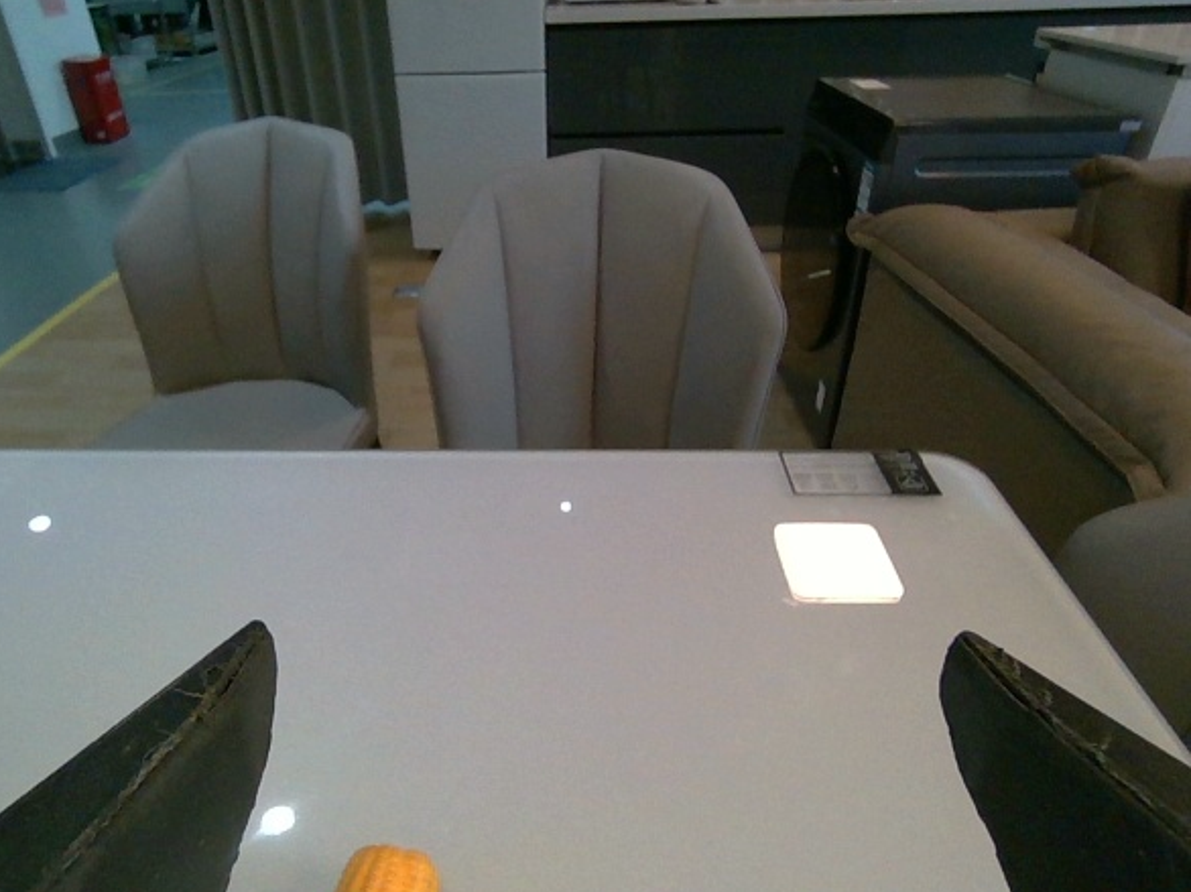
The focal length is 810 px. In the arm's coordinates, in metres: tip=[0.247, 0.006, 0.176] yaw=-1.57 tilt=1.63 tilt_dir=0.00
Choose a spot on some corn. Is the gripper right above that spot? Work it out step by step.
Corn: pixel (389, 890)
Going straight down, the gripper lands: below the image
Offset right in the image ≈ -0.088 m
Offset up in the image ≈ 0.166 m
Image right, in the arm's axes = (cos(yaw), sin(yaw)) = (cos(-1.57), sin(-1.57)) = (0.001, -1.000)
Image up, in the arm's axes = (-sin(yaw), cos(yaw)) = (1.000, 0.001)
Move = offset right × image right + offset up × image up = -0.088 × (0.001, -1.000) + 0.166 × (1.000, 0.001) = (0.166, 0.088) m
New position = tip + move = (0.247, 0.006) + (0.166, 0.088) = (0.413, 0.094) m
Length of the move = √(0.166² + 0.088²) = 0.188 m
Lined up (within 0.02 m)? 0.188 ≥ 0.02, so no
